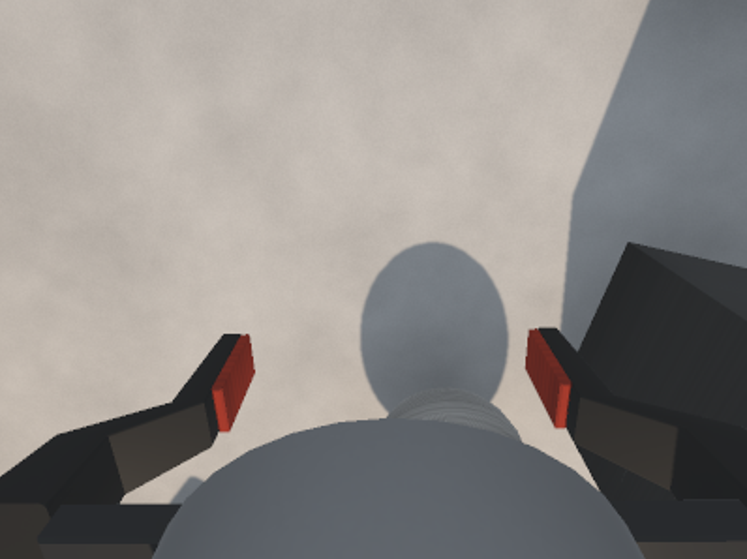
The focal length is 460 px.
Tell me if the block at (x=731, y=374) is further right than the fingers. Yes
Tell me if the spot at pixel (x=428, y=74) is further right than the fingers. Yes
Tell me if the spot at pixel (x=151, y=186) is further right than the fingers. No
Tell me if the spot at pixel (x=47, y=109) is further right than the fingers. No
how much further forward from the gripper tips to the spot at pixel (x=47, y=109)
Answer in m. The spot at pixel (x=47, y=109) is 0.08 meters ahead.
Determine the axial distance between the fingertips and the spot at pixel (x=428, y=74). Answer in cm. Around 8 centimeters forward.
